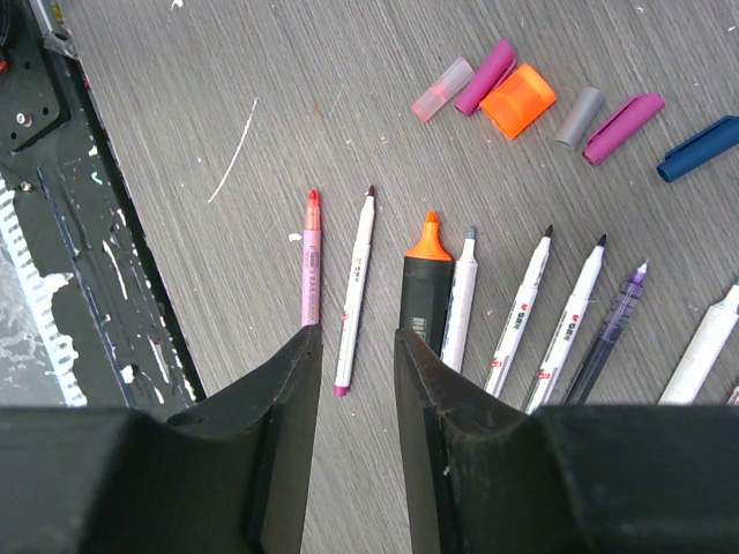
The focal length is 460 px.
<question>Can you tell how far point 210,278 is from the camera?
1. 32.7 centimetres
2. 16.3 centimetres</question>
<answer>1. 32.7 centimetres</answer>
<question>Could you estimate how far point 682,36 is from the camera?
1. 22.6 centimetres
2. 11.1 centimetres</question>
<answer>1. 22.6 centimetres</answer>
<question>depth of point 156,182 relative to point 385,170, how much more
1. 5.5 centimetres
2. 3.0 centimetres</question>
<answer>1. 5.5 centimetres</answer>
<question>I want to know how far point 210,278 is from point 385,170.
1. 30.6 centimetres
2. 14.8 centimetres</question>
<answer>2. 14.8 centimetres</answer>
